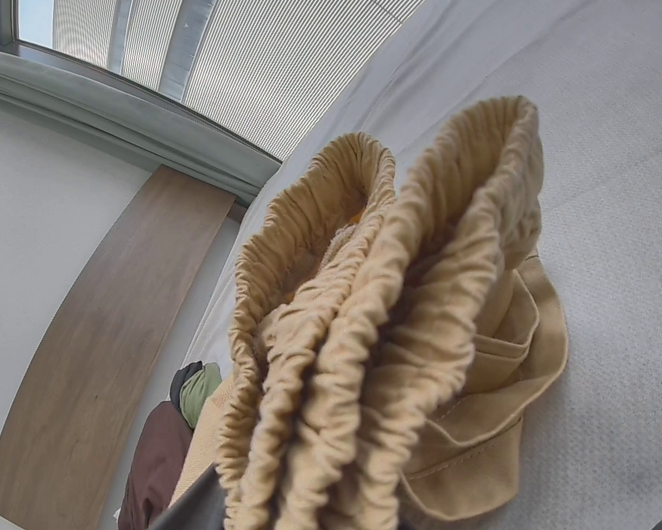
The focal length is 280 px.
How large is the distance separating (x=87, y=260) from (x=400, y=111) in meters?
1.13

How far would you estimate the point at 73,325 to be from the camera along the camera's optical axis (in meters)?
0.66

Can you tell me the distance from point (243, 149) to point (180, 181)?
338 millimetres

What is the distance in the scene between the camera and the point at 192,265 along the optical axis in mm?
1002

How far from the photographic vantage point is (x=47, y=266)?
0.72m

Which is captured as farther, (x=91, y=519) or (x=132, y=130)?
(x=132, y=130)

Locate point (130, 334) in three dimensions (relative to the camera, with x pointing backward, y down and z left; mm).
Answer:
(-764, 217, 661)

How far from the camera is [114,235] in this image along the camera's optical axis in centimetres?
87.5

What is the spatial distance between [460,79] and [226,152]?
1.02 m

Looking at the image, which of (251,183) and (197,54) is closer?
(197,54)

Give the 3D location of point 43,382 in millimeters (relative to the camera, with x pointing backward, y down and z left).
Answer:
(-532, 339, 871)

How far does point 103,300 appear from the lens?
2.486ft

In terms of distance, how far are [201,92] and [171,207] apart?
0.49m

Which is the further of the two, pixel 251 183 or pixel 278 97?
pixel 251 183

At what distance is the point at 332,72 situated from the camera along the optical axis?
0.88m

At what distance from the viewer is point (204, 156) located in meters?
1.06

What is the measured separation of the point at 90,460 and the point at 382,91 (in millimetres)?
1168

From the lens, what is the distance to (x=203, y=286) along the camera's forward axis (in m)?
1.02

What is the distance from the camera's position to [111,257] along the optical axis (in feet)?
2.73

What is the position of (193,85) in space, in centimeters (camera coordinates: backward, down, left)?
(-94.3, -73.4, 51.0)

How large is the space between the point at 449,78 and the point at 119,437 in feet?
3.59
